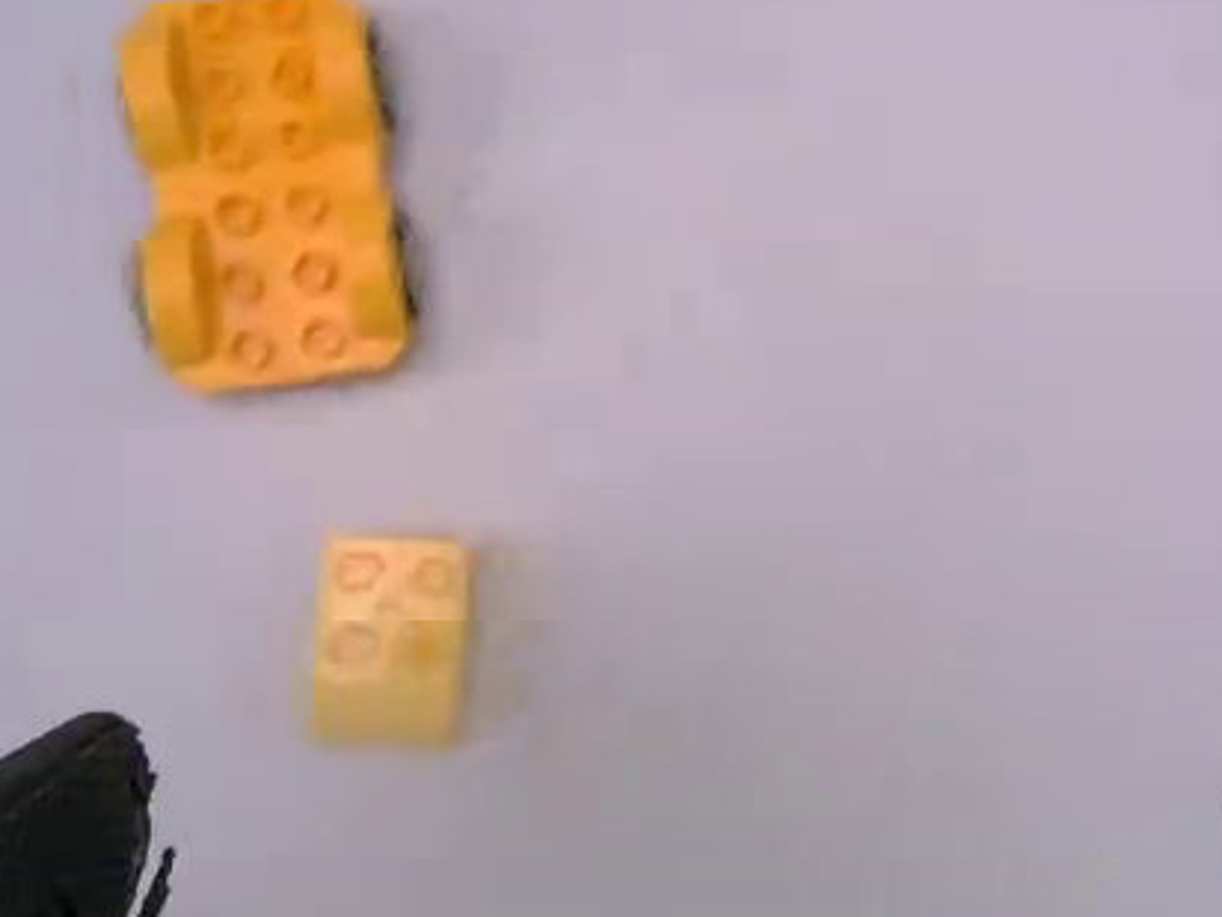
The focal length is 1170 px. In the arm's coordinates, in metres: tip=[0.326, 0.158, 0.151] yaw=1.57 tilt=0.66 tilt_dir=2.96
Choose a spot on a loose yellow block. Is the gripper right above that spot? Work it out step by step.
Loose yellow block: at (390, 642)
Where the gripper would land: (601, 649)
Error right in the picture ~ -0.047 m
Error up in the picture ~ 0.003 m
Picture right, in the arm's axes = (cos(yaw), sin(yaw)) = (cos(1.57), sin(1.57)) = (0.001, 1.000)
Picture up, in the arm's axes = (-sin(yaw), cos(yaw)) = (-1.000, 0.001)
Move = error right * picture right + error up * picture up = -0.047 * (0.001, 1.000) + 0.003 * (-1.000, 0.001) = (-0.003, -0.047) m
Goal = tip + move = (0.326, 0.158) + (-0.003, -0.047) = (0.323, 0.111) m
Length of the move = sqrt((-0.003)**2 + (-0.047)**2) = 0.047 m
Lined up (within 0.02 m)? 0.047 >= 0.02, so no
